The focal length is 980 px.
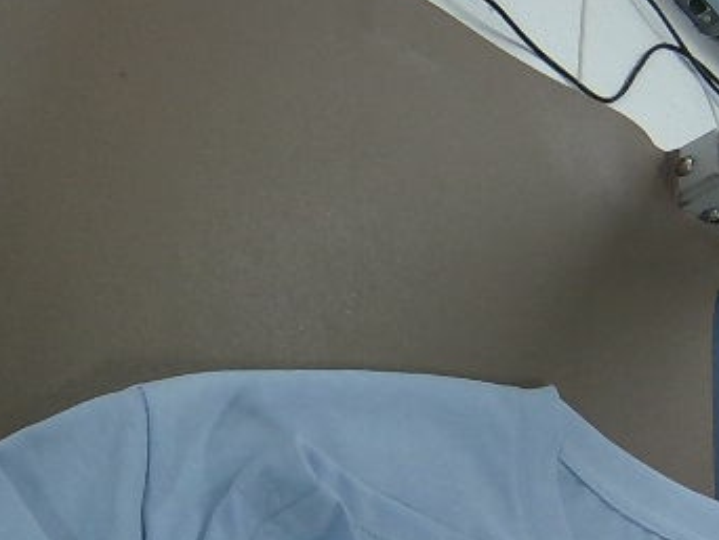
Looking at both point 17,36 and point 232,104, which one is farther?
point 232,104

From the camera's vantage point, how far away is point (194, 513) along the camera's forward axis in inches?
10.53

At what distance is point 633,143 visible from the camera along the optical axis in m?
0.456

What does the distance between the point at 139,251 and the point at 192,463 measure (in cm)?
6.5

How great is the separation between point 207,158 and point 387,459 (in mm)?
113

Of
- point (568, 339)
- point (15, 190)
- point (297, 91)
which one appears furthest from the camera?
point (568, 339)

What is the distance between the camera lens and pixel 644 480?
1.234 ft

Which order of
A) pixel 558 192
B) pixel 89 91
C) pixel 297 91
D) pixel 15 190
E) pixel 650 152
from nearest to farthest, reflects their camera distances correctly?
pixel 15 190
pixel 89 91
pixel 297 91
pixel 558 192
pixel 650 152

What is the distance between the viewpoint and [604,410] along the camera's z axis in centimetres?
38.0

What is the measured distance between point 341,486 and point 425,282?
8.6 cm

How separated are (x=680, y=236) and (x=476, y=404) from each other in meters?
0.160

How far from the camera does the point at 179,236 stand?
0.982 ft

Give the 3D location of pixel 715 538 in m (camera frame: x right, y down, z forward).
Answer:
(0.134, 0.102, 0.386)

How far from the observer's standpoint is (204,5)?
342 millimetres

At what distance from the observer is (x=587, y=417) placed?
374 millimetres

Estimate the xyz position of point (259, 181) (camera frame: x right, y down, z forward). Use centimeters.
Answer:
(-3.3, -3.0, 32.6)

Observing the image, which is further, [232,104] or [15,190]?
[232,104]

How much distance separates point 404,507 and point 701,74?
53.9 cm

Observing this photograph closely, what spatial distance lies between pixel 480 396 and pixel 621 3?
0.466 m

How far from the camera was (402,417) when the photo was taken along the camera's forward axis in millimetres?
323

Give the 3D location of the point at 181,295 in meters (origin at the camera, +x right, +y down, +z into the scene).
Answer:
(-0.054, 0.008, 0.292)

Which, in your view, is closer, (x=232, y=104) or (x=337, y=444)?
(x=337, y=444)

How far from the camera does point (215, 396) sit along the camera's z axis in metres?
0.285
